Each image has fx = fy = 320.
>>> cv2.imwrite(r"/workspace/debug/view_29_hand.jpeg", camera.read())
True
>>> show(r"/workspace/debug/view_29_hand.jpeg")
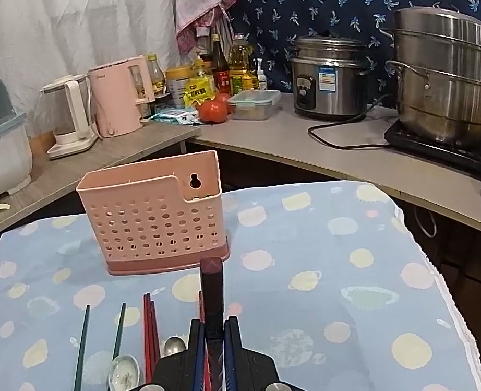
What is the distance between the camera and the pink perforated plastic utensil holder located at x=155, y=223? About 16.2 inches from the camera.
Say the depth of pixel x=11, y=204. Looks like 23.6 inches.
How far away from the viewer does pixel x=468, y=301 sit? The depth is 25.0 inches.
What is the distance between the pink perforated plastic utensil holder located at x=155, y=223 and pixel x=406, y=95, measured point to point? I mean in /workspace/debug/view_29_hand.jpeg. It comes to 25.9 inches.
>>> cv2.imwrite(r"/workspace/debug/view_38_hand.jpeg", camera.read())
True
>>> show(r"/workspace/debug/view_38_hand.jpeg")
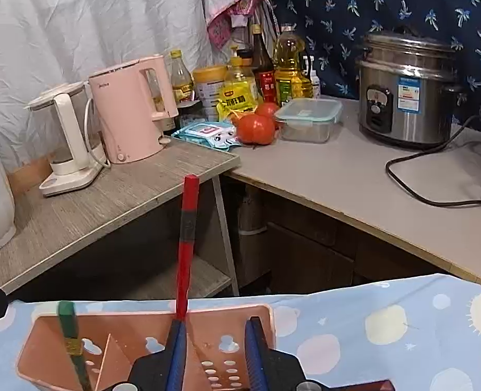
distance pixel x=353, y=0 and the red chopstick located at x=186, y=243 Roughly 40.1 inches in a straight line.
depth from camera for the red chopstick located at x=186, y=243 It's about 7.5 inches away.
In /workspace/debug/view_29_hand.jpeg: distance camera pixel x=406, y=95 Looks like 27.4 inches.
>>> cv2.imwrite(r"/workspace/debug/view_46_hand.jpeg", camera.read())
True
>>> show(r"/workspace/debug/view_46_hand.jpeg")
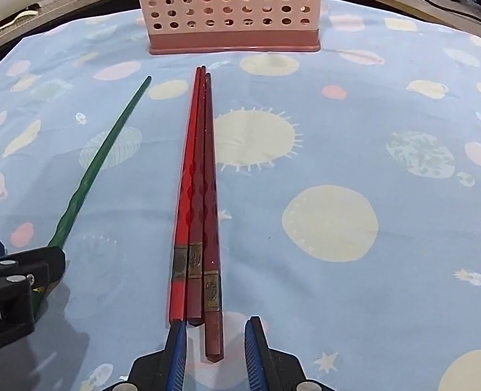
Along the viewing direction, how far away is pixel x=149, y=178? Estimated at 7.7 inches.
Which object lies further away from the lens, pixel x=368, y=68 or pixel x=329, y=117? Pixel x=368, y=68, I'd say.
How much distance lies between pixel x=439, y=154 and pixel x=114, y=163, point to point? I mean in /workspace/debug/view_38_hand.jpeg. Roughly 30.6 inches.
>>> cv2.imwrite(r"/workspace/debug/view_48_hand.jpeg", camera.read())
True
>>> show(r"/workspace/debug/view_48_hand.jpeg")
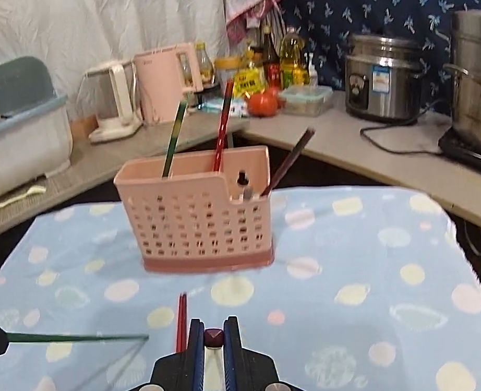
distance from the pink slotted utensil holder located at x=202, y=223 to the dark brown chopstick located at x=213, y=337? That's roughly 11.4 inches.
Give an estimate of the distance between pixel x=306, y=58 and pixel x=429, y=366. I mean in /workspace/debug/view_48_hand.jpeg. Approximately 44.6 inches.
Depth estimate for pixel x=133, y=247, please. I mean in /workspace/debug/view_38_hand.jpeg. I'd say 39.3 inches.
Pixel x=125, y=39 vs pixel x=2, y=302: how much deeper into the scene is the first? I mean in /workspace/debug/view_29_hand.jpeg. Looks like 26.0 inches.
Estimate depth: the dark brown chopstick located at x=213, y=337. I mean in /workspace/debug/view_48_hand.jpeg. 4.2 inches from the camera.
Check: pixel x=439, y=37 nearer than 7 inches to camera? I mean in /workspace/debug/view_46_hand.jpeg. No.
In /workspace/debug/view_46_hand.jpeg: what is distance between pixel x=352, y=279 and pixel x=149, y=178 approx 5.1 inches
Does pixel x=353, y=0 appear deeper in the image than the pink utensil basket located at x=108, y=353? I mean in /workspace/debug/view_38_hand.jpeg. Yes.
